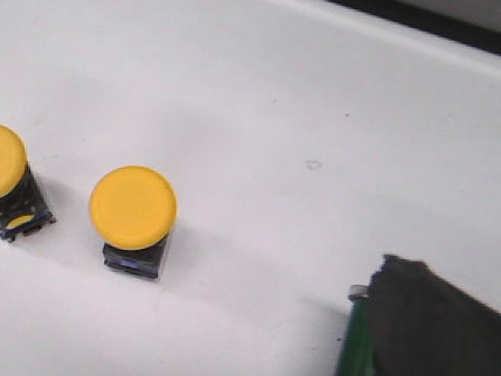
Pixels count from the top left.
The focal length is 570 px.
Query: What's the forward offset of the yellow button seen at [131, 203] from the fingertips along the tool axis?
a) 3.3 centimeters
b) 1.7 centimeters
c) 6.5 centimeters
d) 12.6 centimeters
Result: d)
Query: Is the gripper currently to the right of the yellow button seen at [131, 203], so that it must move left?
a) Yes
b) No
Result: a)
